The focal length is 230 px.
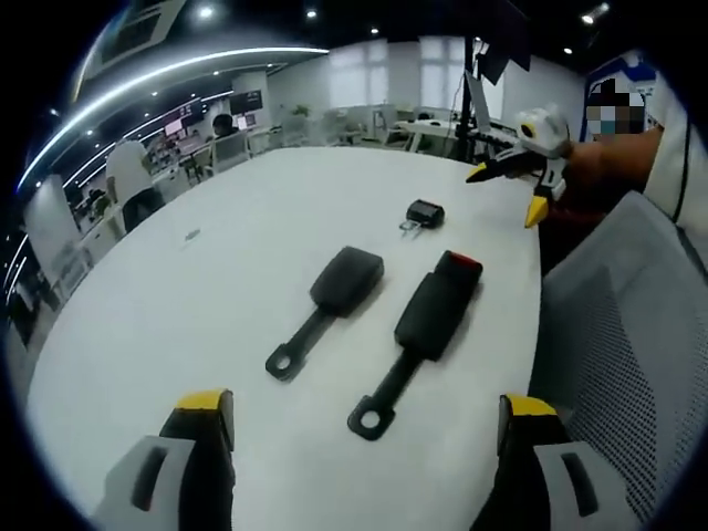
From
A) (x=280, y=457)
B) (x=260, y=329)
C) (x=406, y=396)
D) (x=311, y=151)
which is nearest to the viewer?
(x=280, y=457)

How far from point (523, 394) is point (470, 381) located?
0.182 ft

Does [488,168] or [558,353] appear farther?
[488,168]

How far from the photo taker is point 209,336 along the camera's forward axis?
0.678ft

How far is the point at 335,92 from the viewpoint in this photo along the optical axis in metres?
3.45

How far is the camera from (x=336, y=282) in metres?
0.22

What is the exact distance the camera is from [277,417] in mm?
151

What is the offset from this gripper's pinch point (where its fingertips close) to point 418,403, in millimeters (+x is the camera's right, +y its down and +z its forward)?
(39, 36, 44)

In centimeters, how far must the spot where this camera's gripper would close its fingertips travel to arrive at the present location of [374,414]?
5.5

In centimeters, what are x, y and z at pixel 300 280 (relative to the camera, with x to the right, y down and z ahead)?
(-7.3, 0.0, 26.5)

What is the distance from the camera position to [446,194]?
0.43 metres

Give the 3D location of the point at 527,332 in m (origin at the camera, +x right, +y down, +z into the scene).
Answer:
(0.170, 0.054, 0.196)

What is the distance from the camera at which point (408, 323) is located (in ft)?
0.62

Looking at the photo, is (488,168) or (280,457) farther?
(488,168)

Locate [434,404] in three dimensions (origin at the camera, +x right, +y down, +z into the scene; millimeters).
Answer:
(55, 95, 157)

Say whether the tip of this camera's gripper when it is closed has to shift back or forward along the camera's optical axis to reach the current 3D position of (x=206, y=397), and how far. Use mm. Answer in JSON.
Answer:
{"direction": "back", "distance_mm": 38}

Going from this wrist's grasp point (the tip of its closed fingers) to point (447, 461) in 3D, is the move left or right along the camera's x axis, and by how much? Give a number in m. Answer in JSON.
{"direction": "right", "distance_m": 0.056}

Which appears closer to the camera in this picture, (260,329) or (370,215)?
(260,329)

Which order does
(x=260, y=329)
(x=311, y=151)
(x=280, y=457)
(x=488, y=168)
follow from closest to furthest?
(x=280, y=457)
(x=260, y=329)
(x=488, y=168)
(x=311, y=151)

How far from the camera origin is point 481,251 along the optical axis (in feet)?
0.96

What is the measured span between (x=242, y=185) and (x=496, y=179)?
711mm

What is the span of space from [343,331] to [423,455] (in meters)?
0.13

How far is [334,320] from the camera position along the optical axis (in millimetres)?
221

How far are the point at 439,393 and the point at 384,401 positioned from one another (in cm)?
4.5

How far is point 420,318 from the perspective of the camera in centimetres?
19.1

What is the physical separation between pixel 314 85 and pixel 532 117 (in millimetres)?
4854

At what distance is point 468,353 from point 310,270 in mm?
196
